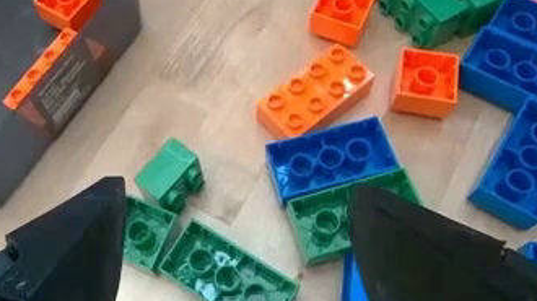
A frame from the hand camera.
- breadth of the green studded plastic brick at pixel (166, 179): 3.2 cm
- the green block at pixel (423, 8) observed depth: 31.4 cm
